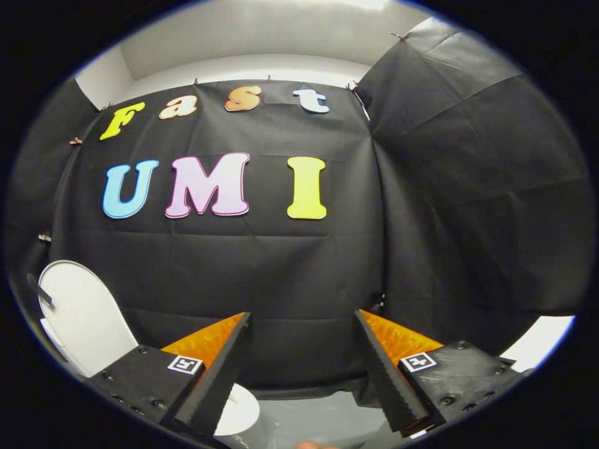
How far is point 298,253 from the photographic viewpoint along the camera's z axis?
791 millimetres

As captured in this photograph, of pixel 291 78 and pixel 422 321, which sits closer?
pixel 422 321

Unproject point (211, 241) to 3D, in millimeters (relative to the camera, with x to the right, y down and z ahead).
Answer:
(-344, 74, 749)

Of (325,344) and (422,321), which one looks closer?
(422,321)

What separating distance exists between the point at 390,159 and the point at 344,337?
3.180ft

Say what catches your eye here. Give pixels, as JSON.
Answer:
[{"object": "white toilet lid", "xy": [83, 315]}]

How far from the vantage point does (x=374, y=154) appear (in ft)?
3.182

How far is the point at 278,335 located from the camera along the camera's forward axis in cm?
69.3

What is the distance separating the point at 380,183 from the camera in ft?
3.005

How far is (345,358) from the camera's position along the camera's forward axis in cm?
71.0

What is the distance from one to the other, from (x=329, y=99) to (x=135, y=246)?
4.750 ft

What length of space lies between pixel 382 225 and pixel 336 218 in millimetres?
218

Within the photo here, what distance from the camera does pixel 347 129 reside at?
102.3 centimetres

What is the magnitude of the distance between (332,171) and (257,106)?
64.4 cm

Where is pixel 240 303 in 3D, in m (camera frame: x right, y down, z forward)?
(-0.227, 0.343, 0.705)

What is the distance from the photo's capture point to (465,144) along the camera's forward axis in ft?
1.669

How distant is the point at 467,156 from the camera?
0.509 meters

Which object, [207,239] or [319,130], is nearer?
[207,239]
